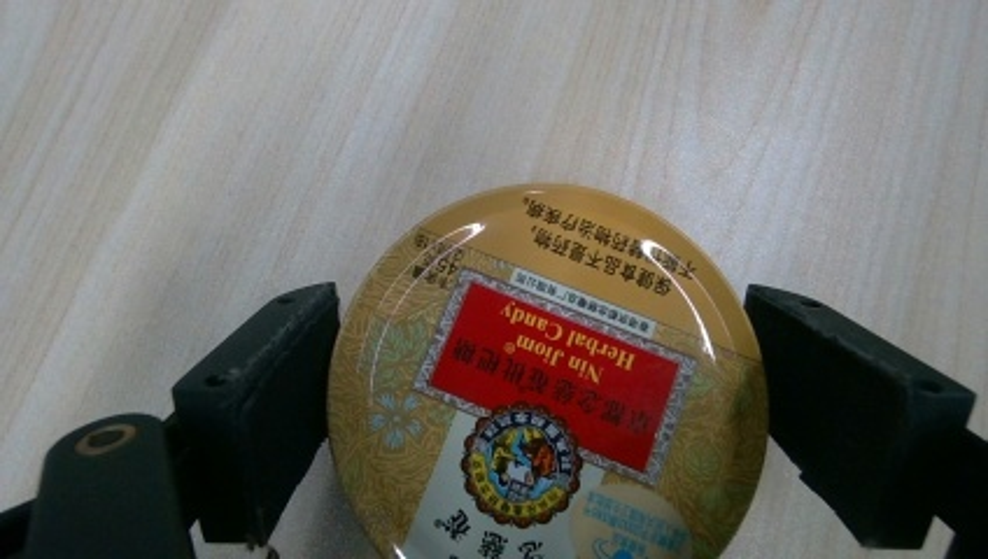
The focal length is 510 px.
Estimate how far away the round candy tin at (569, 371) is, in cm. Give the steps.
Real size: about 6.7 cm
Endpoints: (332, 371), (760, 371)
Size in the image = 760 - 332 = 428 px
Distance from the camera = focal length * real size / size in the image = 510 * 6.7 / 428 = 8.0 cm
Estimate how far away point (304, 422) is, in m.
0.077
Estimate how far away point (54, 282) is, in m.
0.105
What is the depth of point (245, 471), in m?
0.063
